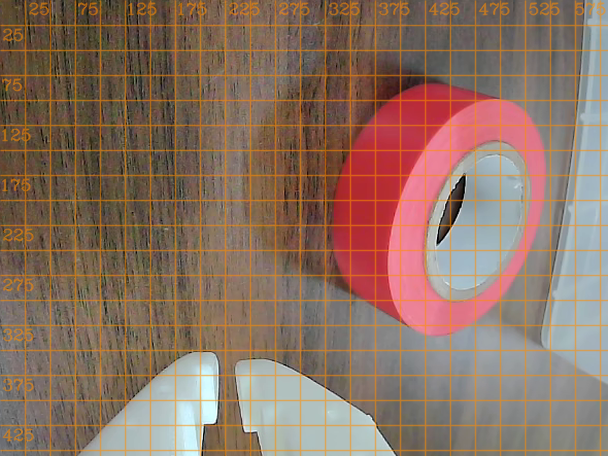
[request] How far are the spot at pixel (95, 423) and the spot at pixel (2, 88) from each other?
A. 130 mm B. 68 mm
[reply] A
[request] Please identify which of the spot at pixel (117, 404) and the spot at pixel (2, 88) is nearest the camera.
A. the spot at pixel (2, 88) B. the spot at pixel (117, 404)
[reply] A
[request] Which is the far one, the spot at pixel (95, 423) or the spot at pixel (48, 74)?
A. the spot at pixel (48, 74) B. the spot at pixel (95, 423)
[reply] B
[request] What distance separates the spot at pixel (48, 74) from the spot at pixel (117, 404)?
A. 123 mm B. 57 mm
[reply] A
